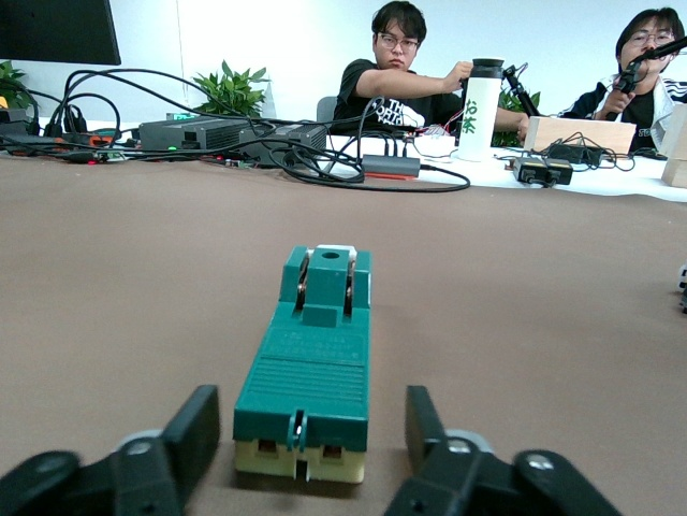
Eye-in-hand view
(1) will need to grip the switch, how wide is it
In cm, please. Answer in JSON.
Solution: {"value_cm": 4.3}
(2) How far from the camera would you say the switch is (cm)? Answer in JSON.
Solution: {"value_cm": 14.9}
